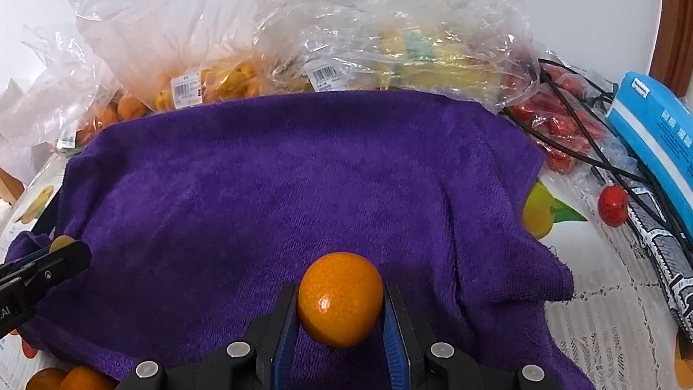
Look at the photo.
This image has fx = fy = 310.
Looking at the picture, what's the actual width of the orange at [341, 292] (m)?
0.031
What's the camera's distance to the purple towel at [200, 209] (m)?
0.188
